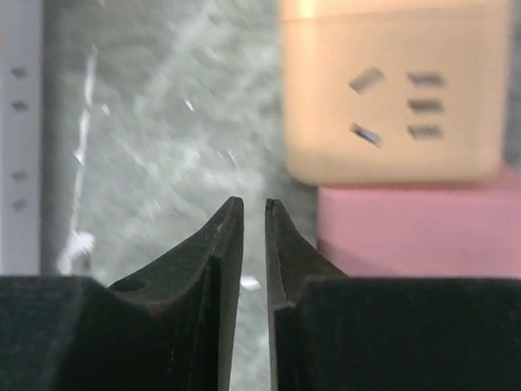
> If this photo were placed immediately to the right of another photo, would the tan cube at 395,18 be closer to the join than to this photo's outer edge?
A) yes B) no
B)
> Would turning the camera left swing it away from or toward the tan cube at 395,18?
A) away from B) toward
A)
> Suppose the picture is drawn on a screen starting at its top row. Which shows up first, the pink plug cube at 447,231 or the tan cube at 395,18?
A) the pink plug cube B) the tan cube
B)
